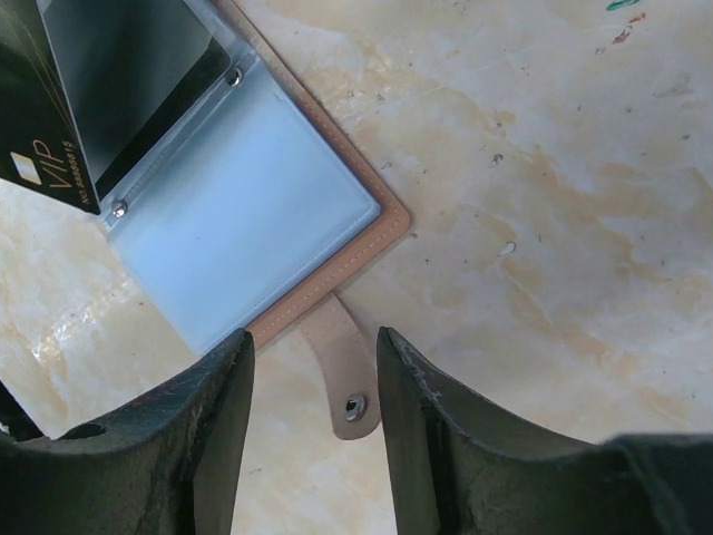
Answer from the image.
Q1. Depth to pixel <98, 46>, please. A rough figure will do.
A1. around 16 cm

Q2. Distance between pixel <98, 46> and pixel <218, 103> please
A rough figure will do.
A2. around 4 cm

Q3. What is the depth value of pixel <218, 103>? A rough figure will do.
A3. around 16 cm

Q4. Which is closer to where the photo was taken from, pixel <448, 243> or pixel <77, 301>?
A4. pixel <448, 243>

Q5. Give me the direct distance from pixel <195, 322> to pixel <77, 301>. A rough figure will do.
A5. around 7 cm

